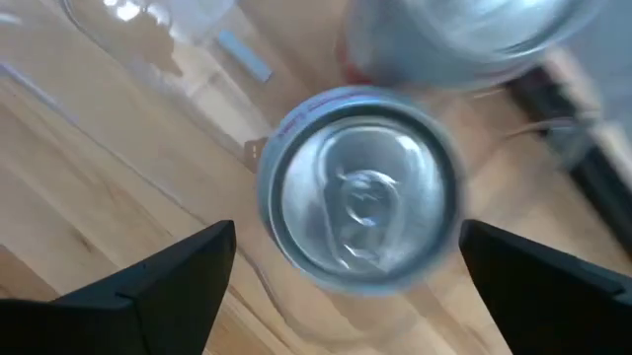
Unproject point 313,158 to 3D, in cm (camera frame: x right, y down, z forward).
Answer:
(-0.2, -0.5, 8.7)

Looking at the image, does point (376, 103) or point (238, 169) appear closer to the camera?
point (376, 103)

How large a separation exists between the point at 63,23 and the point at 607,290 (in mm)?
275

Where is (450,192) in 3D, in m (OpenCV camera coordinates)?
(0.036, 0.004, 0.090)

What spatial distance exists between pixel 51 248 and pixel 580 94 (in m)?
0.36

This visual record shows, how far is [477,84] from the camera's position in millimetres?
92

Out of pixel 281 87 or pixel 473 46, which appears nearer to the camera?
pixel 473 46

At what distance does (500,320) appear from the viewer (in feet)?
0.29

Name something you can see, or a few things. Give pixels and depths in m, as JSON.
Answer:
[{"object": "can", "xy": [363, 192], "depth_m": 0.088}]

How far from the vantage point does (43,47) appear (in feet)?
0.64

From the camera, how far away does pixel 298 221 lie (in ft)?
0.29

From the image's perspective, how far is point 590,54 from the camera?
0.674ft

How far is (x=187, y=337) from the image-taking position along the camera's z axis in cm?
7.6

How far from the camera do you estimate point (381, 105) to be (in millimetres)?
85

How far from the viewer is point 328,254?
0.09 meters

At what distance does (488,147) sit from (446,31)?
15.6 centimetres

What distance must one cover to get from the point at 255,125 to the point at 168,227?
91 mm
